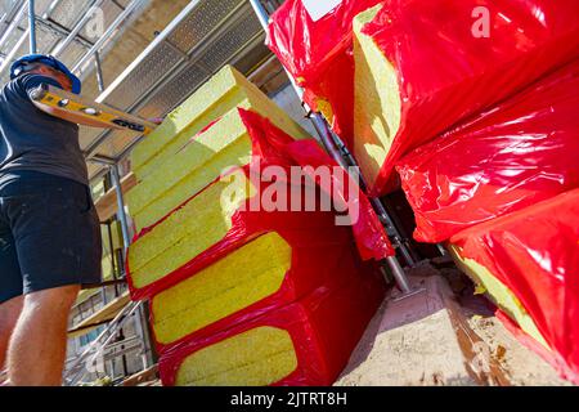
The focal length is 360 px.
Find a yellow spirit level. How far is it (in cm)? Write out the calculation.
Position in the image: (90, 110)
Edge pixels: (32, 90), (153, 129)
Apparent span = sqrt((153 - 32)^2 + (129 - 90)^2) = 127 px
True span: about 52.6 cm
Depth = focal length * true span / apparent span = 360 * 52.6 / 127 = 149.1 cm
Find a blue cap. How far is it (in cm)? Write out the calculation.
Position in the image: (48, 62)
Edge pixels: (16, 61), (79, 79)
Apparent span = sqrt((79 - 16)^2 + (79 - 61)^2) = 66 px
True span: about 28.1 cm
Depth = focal length * true span / apparent span = 360 * 28.1 / 66 = 153.3 cm
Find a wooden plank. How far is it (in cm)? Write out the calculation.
Position in the image: (101, 316)
Edge pixels: (68, 336), (129, 296)
Apparent span = sqrt((129 - 68)^2 + (336 - 296)^2) = 73 px
True span: about 54.4 cm
Depth = focal length * true span / apparent span = 360 * 54.4 / 73 = 268.3 cm
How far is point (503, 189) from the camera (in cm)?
102.1
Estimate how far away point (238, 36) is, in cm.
256.2
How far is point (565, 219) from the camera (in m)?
0.853
